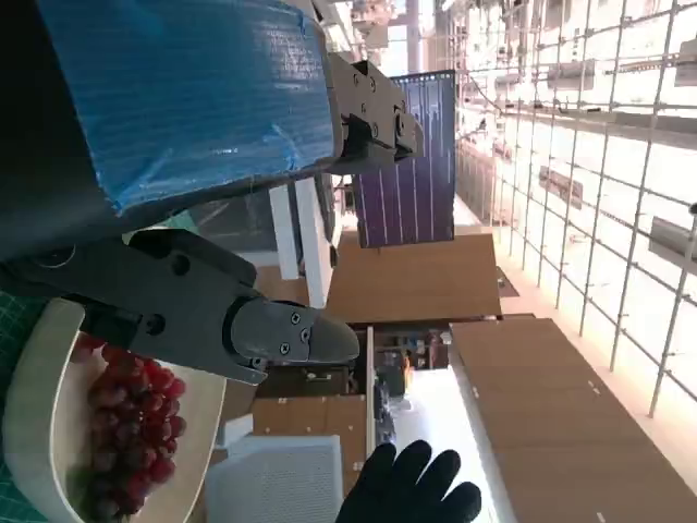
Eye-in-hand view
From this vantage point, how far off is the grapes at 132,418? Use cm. 32.8 cm
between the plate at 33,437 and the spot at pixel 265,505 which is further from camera the spot at pixel 265,505
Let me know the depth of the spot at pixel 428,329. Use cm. 338.3 cm
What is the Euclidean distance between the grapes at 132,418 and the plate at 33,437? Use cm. 10.3 cm
